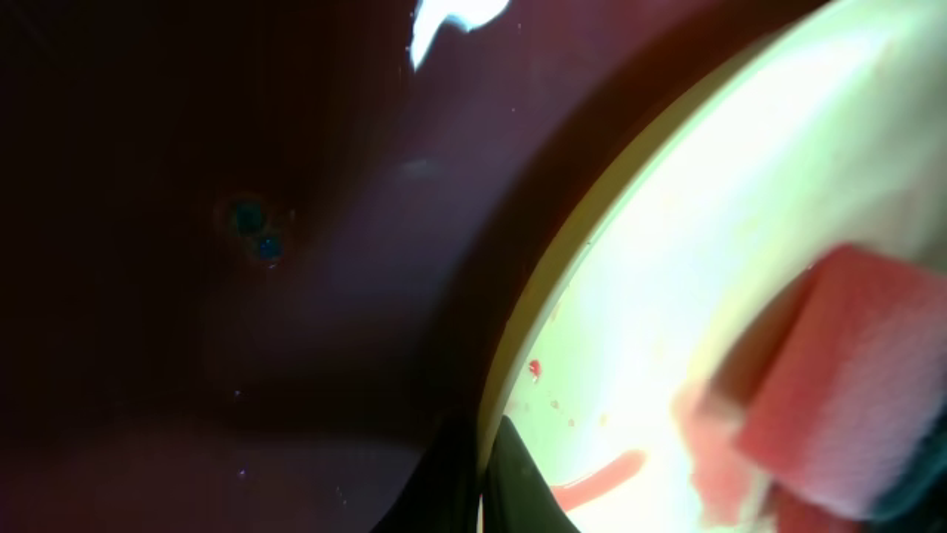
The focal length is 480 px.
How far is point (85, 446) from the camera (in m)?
0.079
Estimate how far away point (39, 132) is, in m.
0.061
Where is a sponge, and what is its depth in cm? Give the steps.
Pixel: (847, 406)
Endpoints: (813, 502), (917, 268)
Apparent span = √((917 - 813)² + (502 - 268)²) = 256 px
True span ≈ 5.7 cm
Depth = focal length × true span / apparent span = 480 × 5.7 / 256 = 10.7 cm
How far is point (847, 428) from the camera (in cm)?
10.6
